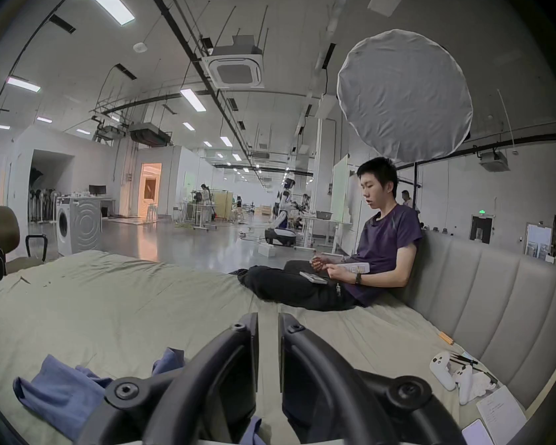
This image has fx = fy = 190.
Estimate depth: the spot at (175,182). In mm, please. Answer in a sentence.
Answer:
From the viewpoint of this photo, the spot at (175,182) is 6356 mm away.
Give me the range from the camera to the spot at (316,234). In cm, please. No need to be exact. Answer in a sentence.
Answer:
The estimated depth of the spot at (316,234) from the camera is 541 cm.
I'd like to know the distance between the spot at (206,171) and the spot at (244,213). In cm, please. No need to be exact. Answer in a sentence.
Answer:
Between the spot at (206,171) and the spot at (244,213), the distance is 231 cm.
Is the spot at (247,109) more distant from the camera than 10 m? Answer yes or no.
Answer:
no
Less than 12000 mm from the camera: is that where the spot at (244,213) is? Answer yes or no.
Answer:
yes
